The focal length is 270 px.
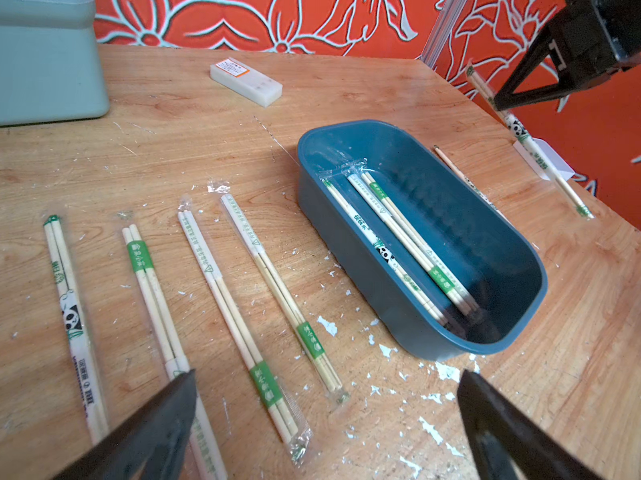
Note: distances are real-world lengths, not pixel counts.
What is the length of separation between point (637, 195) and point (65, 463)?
2.890 ft

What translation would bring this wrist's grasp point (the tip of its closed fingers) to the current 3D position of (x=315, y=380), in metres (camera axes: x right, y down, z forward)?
(-0.005, 0.050, 0.107)

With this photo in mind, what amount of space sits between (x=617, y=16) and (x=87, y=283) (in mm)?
458

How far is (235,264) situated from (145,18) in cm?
41.3

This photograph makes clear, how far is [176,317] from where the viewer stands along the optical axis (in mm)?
203

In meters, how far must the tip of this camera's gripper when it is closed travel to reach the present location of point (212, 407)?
0.122

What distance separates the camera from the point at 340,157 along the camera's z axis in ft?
1.078

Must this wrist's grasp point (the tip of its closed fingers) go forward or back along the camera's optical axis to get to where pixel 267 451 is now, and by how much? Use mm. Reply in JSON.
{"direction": "forward", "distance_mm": 77}

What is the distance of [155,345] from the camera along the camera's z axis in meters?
0.190

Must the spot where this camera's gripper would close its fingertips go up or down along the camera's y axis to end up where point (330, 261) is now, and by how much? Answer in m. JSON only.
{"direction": "up", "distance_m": 0.029}

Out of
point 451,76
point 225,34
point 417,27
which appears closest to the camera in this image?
point 225,34

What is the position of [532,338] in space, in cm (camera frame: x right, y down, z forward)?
(22.2, 9.6, 28.1)

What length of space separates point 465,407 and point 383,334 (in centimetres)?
15.9

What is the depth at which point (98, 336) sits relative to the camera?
7.25 inches

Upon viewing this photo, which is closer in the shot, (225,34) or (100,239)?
(100,239)

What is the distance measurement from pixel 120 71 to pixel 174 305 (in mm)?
333

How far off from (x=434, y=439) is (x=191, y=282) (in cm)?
21.8

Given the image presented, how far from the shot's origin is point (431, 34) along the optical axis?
28.26 inches

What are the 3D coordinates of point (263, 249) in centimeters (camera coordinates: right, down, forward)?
(-5.3, 0.8, 25.1)

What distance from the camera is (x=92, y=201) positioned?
238 millimetres

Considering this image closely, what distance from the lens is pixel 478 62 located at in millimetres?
683

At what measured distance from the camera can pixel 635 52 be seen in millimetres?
212

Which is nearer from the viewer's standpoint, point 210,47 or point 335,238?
point 335,238

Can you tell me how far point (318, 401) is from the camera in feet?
0.644

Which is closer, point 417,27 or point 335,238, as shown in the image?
point 335,238

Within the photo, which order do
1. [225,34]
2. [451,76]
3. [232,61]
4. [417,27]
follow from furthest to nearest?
[451,76]
[417,27]
[225,34]
[232,61]

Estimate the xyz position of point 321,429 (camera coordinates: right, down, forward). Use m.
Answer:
(0.001, 0.121, 0.187)
